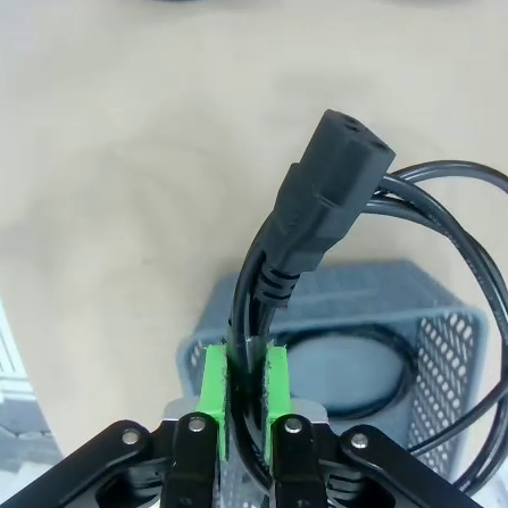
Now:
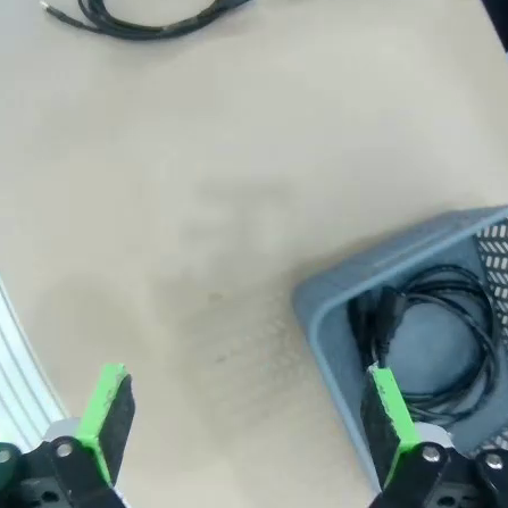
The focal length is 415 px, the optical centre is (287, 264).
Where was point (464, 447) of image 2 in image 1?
hidden
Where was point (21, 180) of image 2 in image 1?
[9, 101]
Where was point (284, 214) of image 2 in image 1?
[233, 208]
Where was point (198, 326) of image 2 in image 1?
[127, 280]
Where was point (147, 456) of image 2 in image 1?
[61, 368]
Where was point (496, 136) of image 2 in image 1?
[492, 202]
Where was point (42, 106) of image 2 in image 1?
[43, 35]
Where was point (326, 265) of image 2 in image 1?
hidden
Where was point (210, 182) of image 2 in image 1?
[173, 156]
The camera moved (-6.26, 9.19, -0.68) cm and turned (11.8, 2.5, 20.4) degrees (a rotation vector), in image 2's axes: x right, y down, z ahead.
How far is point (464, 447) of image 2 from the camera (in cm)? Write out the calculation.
Same point in image 1: hidden, so can't triangulate
Estimated depth ≈ 43.3 cm
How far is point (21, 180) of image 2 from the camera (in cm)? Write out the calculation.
Same point in image 1: (9, 101)
Lens distortion: too large to triangulate
Estimated depth ≈ 32.7 cm
